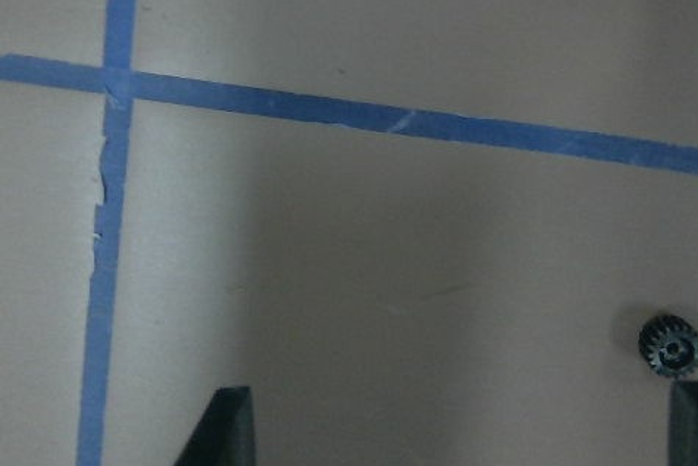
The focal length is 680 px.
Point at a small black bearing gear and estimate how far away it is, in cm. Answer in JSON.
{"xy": [670, 346], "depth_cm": 26.1}
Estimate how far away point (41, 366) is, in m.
0.265
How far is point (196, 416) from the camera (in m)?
0.269
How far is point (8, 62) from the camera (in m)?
0.245
